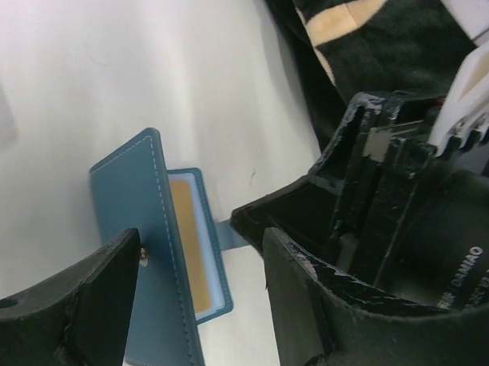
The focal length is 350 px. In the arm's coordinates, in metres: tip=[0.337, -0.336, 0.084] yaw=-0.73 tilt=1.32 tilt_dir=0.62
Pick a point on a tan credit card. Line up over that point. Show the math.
Tan credit card: pixel (182, 201)
Spot straight below the gripper: (121, 258)
Error right in the picture ~ 0.036 m
Error up in the picture ~ 0.040 m
Picture right, in the arm's axes = (cos(yaw), sin(yaw)) = (cos(-0.73), sin(-0.73)) = (0.745, -0.667)
Picture up, in the arm's axes = (-sin(yaw), cos(yaw)) = (0.667, 0.745)
Move = error right * picture right + error up * picture up = 0.036 * (0.745, -0.667) + 0.040 * (0.667, 0.745) = (0.053, 0.006) m
New position = tip + move = (0.337, -0.336) + (0.053, 0.006) = (0.390, -0.330) m
Length of the move = sqrt(0.053**2 + 0.006**2) = 0.053 m
Lined up before the move (within 0.02 m)? 0.053 >= 0.02, so no
